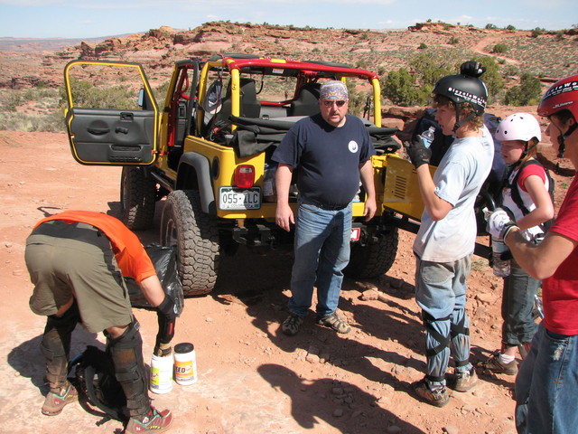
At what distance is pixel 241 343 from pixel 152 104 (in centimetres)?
285

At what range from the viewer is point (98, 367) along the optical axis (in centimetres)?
289

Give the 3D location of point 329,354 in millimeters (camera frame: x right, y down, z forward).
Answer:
(292, 1001, 3758)

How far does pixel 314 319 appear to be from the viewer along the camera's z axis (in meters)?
4.29

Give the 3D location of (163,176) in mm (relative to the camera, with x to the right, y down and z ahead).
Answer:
(-1435, -458, 5891)

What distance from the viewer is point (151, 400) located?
9.41ft

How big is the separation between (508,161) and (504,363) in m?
1.40

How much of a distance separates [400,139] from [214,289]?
7.29 meters

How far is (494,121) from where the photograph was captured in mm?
4090

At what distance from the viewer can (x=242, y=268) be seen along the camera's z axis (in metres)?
5.46

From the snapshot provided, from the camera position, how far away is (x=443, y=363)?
3.05 meters

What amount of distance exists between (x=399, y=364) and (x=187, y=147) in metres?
2.73

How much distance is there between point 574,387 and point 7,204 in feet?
23.8

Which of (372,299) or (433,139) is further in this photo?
(372,299)

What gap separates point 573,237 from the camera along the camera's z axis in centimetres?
163

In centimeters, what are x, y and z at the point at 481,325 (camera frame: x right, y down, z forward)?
(165, 92, 443)

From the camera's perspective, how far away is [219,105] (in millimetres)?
4586

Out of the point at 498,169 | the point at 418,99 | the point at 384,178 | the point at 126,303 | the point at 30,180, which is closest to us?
the point at 126,303

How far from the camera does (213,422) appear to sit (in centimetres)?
288

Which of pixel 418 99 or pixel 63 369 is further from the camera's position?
pixel 418 99

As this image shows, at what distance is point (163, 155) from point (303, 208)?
259cm

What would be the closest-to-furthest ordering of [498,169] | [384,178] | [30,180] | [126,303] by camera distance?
[126,303]
[498,169]
[384,178]
[30,180]
